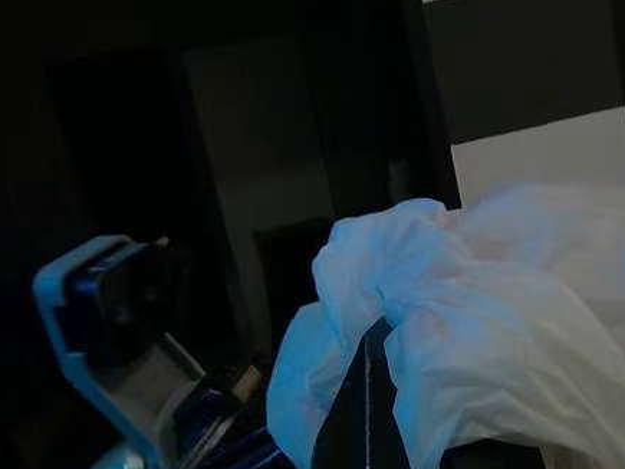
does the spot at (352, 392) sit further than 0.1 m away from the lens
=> no
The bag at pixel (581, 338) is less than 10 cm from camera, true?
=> yes
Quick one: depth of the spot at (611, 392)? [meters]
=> 0.074 m or so.
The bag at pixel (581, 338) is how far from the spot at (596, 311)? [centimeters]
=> Around 1.3 cm.
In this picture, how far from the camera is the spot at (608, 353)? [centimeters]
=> Its depth is about 7.5 cm.
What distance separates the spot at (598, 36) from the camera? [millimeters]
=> Around 893 mm.
